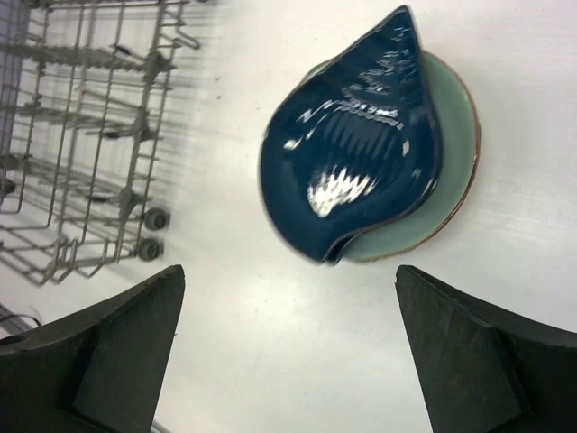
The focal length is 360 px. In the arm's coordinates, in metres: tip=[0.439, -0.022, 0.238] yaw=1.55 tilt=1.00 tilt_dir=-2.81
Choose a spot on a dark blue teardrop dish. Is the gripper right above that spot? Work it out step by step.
Dark blue teardrop dish: pixel (352, 163)
Where the gripper would land: (387, 257)
Error right in the picture ≈ -0.024 m
Error up in the picture ≈ 0.081 m
Picture right, in the arm's axes = (cos(yaw), sin(yaw)) = (cos(1.55), sin(1.55)) = (0.021, 1.000)
Picture up, in the arm's axes = (-sin(yaw), cos(yaw)) = (-1.000, 0.021)
Move = error right × picture right + error up × picture up = -0.024 × (0.021, 1.000) + 0.081 × (-1.000, 0.021) = (-0.082, -0.022) m
New position = tip + move = (0.439, -0.022) + (-0.082, -0.022) = (0.357, -0.044) m
Distance to move = √((-0.082)² + (-0.022)²) = 0.085 m
Lined up (within 0.02 m)? 0.085 ≥ 0.02, so no
